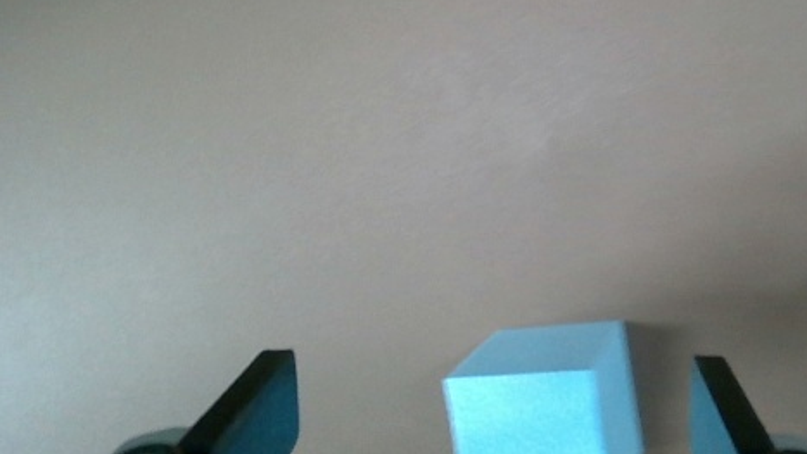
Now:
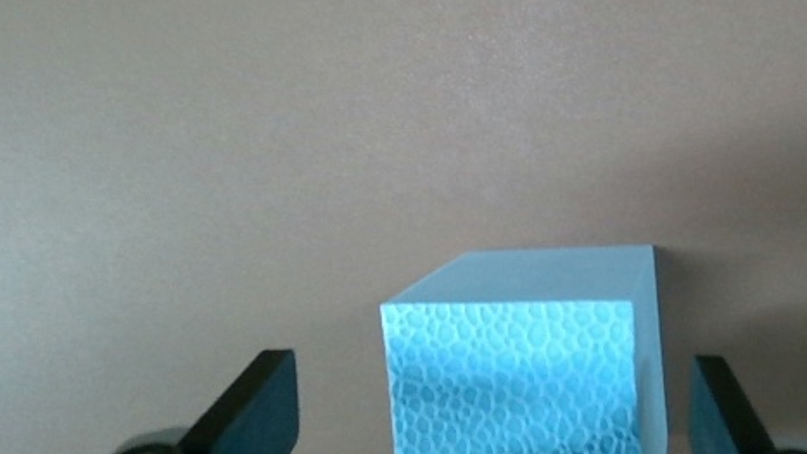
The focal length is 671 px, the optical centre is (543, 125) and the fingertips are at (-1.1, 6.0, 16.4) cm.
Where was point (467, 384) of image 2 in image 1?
[502, 426]
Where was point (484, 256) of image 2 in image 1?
[508, 334]
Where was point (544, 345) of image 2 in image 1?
[546, 400]
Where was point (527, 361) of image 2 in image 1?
[537, 410]
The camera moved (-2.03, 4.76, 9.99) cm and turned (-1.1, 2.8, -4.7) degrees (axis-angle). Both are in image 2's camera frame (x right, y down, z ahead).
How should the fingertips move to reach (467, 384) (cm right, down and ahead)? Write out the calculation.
Same point in image 1: (502, 426)
Lens distortion: small, but there's too little parallax to triangulate reliably
Estimated depth ~ 15.2 cm
Right of the camera = (x - centre x) * depth / focal length = (467 - 543) * 15.2 / 671 = -1.7 cm
Down from the camera = (y - centre y) * depth / focal length = (384 - 125) * 15.2 / 671 = 5.9 cm
From the fingertips = (right, down, depth) - fingertips = (-1.7, 5.9, 15.2) - (-1.1, 6.0, 16.4) = (-0.6, -0.1, -1.2) cm
Between the fingers? yes
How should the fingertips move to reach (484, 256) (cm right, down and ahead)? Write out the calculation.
Same point in image 1: (508, 334)
Lens distortion: small
Corrected for the turn = (508, 334) rotated by (1.1, -2.8, 4.7) degrees = (459, 316)
Parallax in y = 316 - 256 = 60 px
Pixels from centre = 316 - 125 = 191 px
Depth = (focal length * move down - pixels from centre * move ahead) / parallax = (671 * 4.76 - 191 * 9.99) / 60 = (3193.96 - 1908.09) / 60 = 1285.87 / 60 = 21.4 cm
Right of the camera = (x - centre x) * depth / focal length = (484 - 543) * 21.4 / 671 = -1.9 cm
Down from the camera = (y - centre y) * depth / focal length = (256 - 125) * 21.4 / 671 = 4.2 cm
From the fingertips = (right, down, depth) - fingertips = (-1.9, 4.2, 21.4) - (-1.1, 6.0, 16.4) = (-0.8, -1.8, 5.0) cm
Between the fingers? no
